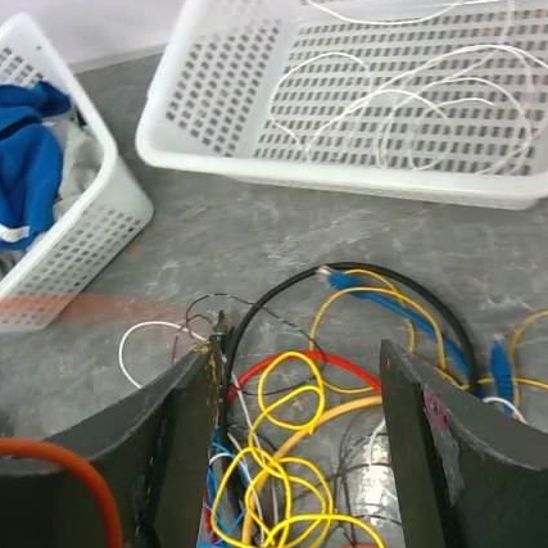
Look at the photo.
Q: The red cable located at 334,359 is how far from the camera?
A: 15.1 inches
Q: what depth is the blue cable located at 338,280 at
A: 15.6 inches
